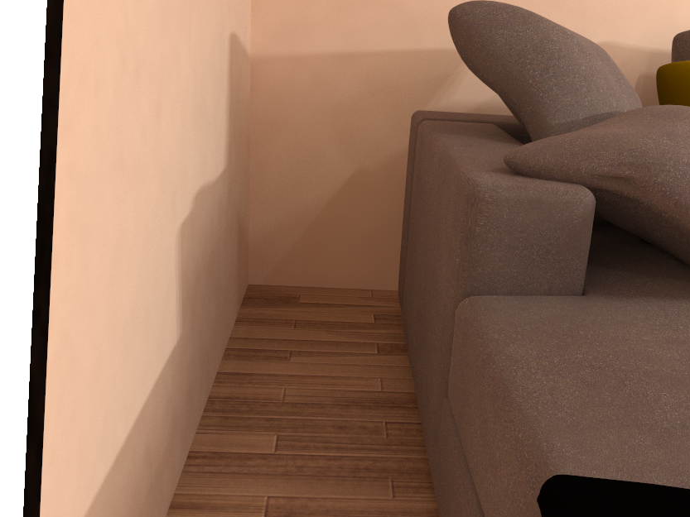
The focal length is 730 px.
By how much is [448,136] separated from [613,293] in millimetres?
711

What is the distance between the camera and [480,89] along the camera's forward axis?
274cm

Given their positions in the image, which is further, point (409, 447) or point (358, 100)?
point (358, 100)

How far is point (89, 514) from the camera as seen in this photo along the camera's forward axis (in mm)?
1068

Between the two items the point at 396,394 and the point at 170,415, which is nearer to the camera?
the point at 170,415

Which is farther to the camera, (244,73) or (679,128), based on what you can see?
(244,73)

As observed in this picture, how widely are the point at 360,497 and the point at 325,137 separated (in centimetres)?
151

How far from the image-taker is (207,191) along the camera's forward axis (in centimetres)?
192

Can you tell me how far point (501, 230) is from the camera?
141 cm

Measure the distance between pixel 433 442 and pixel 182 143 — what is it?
863 millimetres

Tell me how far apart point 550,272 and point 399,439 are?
71 centimetres

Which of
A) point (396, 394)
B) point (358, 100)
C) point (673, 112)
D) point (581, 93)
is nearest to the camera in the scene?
point (673, 112)

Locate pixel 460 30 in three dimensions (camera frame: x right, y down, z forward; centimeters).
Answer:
(30, -60, 190)

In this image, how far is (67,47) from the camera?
2.95ft

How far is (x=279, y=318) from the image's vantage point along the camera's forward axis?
2.66m

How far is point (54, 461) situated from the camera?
3.02ft

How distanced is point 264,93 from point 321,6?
38 centimetres

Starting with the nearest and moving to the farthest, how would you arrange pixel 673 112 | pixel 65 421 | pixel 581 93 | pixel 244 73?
pixel 65 421
pixel 673 112
pixel 581 93
pixel 244 73

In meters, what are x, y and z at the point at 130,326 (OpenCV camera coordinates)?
(-0.36, 0.11, 1.24)

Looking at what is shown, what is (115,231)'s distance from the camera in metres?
1.13

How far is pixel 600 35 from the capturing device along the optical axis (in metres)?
2.68

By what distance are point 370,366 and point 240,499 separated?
759mm

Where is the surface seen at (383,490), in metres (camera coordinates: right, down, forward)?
(0.09, 0.54, 1.71)
